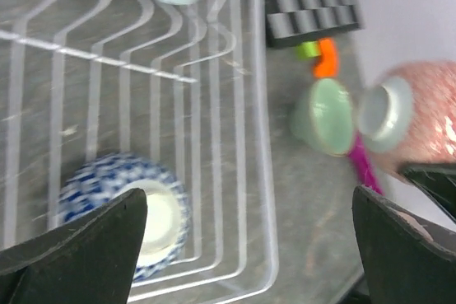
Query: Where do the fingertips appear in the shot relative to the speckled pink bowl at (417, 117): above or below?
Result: below
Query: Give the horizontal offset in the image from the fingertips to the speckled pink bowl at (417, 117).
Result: right by 13.5 cm
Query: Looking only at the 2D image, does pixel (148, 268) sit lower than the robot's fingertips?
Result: yes
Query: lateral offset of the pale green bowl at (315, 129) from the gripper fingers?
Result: right by 8.9 cm
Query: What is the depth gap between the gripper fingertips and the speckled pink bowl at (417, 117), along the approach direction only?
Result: 11.9 cm
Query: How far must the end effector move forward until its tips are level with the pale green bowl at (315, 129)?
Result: 25.0 cm
